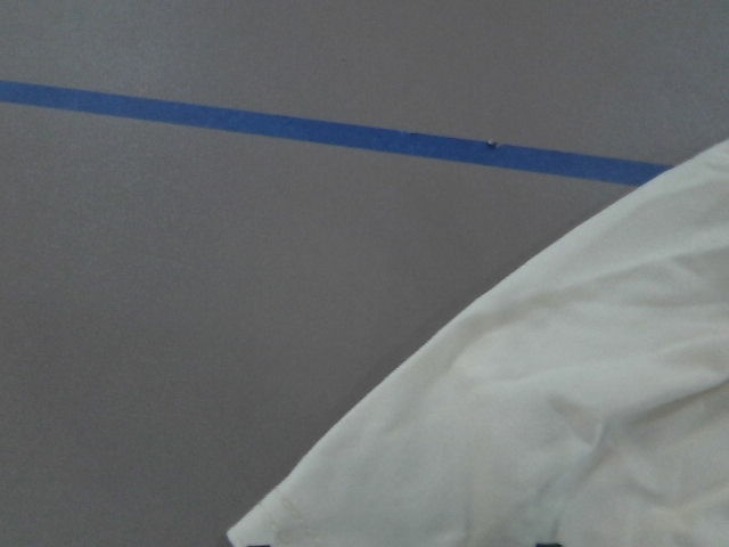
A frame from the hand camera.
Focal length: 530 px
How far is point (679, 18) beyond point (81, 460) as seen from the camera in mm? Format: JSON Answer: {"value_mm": 42}
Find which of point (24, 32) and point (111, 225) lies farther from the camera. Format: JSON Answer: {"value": "point (24, 32)"}
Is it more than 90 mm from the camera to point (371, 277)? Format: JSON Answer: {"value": true}
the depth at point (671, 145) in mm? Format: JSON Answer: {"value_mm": 192}
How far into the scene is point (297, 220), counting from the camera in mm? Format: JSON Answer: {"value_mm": 191}
